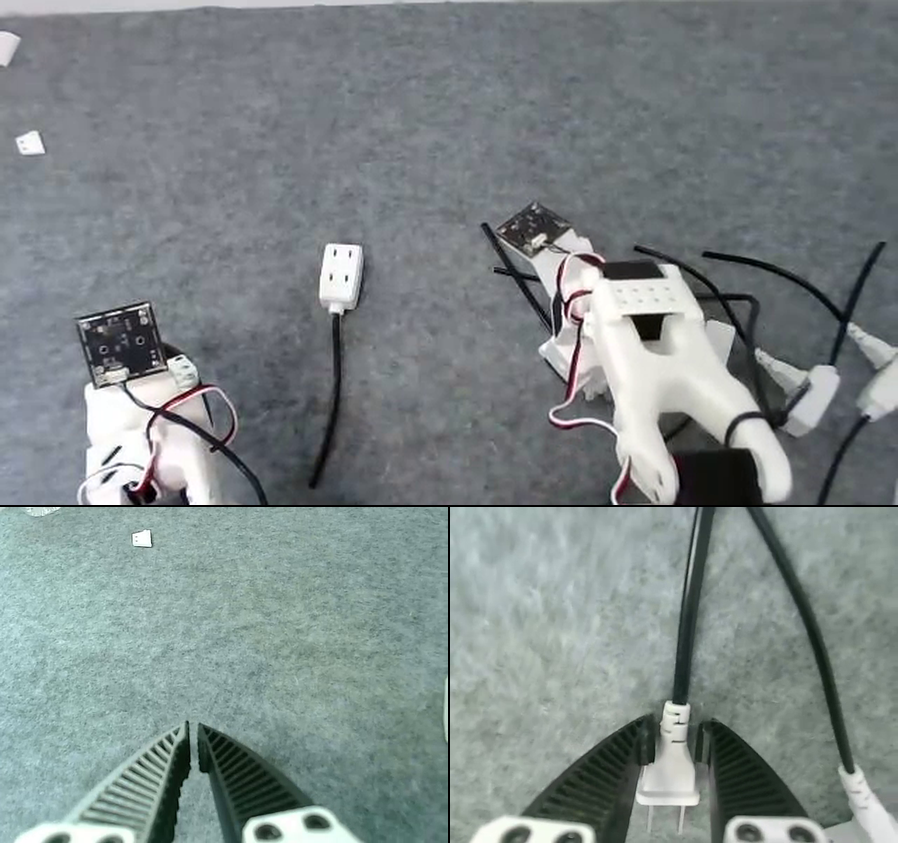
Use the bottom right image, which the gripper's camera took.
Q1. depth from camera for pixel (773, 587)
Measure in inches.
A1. 4.0 in

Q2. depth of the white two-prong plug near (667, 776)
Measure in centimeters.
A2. 11.6 cm

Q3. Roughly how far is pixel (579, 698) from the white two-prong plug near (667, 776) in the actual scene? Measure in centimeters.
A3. 4.3 cm

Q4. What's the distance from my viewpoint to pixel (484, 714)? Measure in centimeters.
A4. 11.8 cm

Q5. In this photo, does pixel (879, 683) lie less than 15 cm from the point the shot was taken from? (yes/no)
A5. yes

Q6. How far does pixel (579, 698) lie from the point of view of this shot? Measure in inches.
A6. 4.6 in

